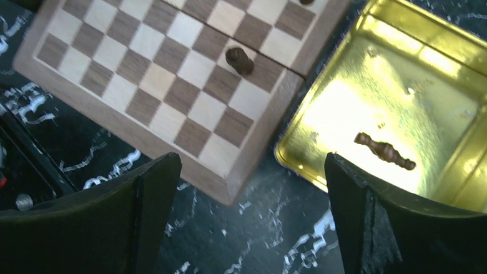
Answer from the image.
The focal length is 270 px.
I need the distance between the fingertips and the gold tin seen at column 387, row 98. Answer: 177 mm
